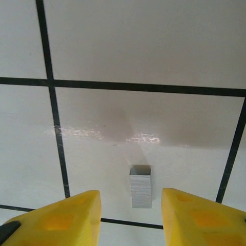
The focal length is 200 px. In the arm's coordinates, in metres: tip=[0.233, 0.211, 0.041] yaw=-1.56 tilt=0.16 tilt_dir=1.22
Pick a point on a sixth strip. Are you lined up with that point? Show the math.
Sixth strip: at (141, 186)
Going straight down, the gripper lands at: (137, 162)
Gap right in the picture ≈ 0.003 m
Gap up in the picture ≈ -0.017 m
Picture right, in the arm's axes = (cos(yaw), sin(yaw)) = (cos(-1.56), sin(-1.56)) = (0.011, -1.000)
Picture up, in the arm's axes = (-sin(yaw), cos(yaw)) = (1.000, 0.011)
Move = gap right · picture right + gap up · picture up = 0.003 · (0.011, -1.000) + (-0.017) · (1.000, 0.011) = (-0.017, -0.003) m
New position = tip + move = (0.233, 0.211) + (-0.017, -0.003) = (0.216, 0.208) m
Length of the move = √((-0.017)² + (-0.003)²) = 0.017 m
Lined up (within 0.02 m)? 0.017 < 0.02, so yes
